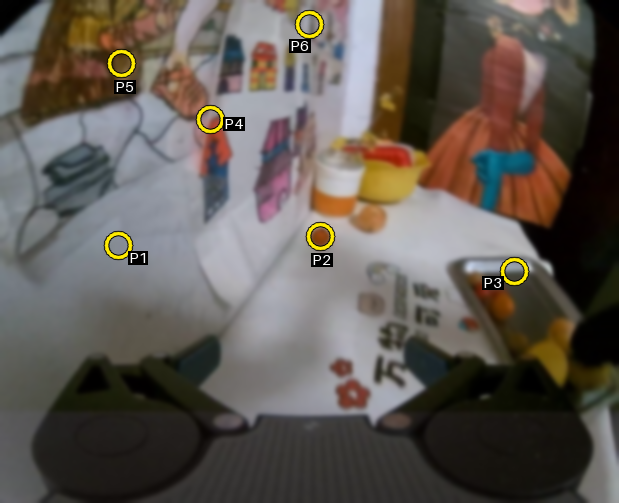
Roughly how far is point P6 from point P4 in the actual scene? approx. 24.9 centimetres
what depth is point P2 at approx. 40.9 centimetres
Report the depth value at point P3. approx. 39.7 centimetres
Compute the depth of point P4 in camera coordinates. approx. 17.3 centimetres
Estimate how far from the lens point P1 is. approx. 13.0 centimetres
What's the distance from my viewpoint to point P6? approx. 27.5 centimetres
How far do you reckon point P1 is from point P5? approx. 9.7 centimetres
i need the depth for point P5 approx. 8.8 centimetres
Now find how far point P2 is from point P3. approx. 33.4 centimetres
